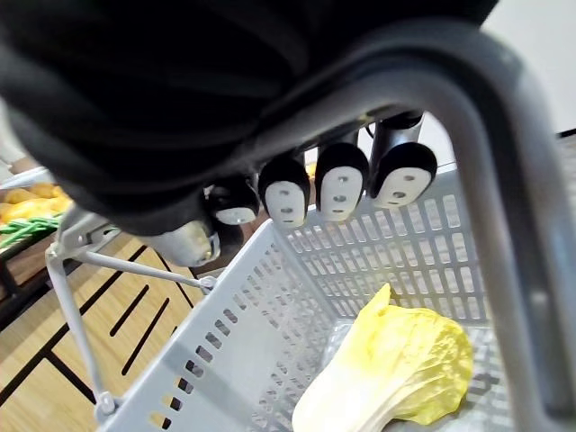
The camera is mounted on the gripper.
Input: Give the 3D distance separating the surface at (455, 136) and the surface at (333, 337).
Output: 357 millimeters
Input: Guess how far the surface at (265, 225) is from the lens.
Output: About 326 millimeters from the camera.
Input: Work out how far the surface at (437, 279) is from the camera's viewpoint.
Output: That's 271 millimeters.
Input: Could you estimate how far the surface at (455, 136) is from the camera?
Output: Maybe 46 millimeters.
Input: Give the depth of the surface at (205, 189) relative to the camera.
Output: Its depth is about 92 millimeters.
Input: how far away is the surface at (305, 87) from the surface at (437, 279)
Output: Around 276 millimeters.
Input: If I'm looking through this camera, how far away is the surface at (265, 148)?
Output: Maybe 66 millimeters.
